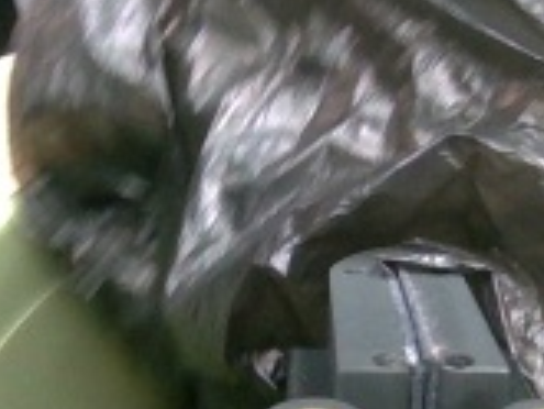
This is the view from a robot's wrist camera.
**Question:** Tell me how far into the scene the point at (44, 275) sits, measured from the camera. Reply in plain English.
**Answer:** The point at (44, 275) sits 8.2 inches from the camera.

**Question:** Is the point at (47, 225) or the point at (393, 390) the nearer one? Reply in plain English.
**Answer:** The nearer to the camera, of the point at (47, 225) and the point at (393, 390), is the point at (393, 390).

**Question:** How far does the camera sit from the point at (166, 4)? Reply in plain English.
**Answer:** The depth of the point at (166, 4) is 7.0 inches.

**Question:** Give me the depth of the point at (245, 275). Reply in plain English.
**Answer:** The photo places the point at (245, 275) at a depth of 5.3 inches.

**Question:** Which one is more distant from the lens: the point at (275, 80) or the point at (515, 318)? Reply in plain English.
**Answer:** Of the point at (275, 80) and the point at (515, 318), the one farther from the camera is the point at (275, 80).

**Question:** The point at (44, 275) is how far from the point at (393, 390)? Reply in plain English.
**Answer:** In the real scene, the point at (393, 390) and the point at (44, 275) are separated by 6.0 inches, point to point.

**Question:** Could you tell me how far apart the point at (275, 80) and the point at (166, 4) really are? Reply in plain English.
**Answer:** The point at (166, 4) lies at a distance from the point at (275, 80) of about 1.4 inches.

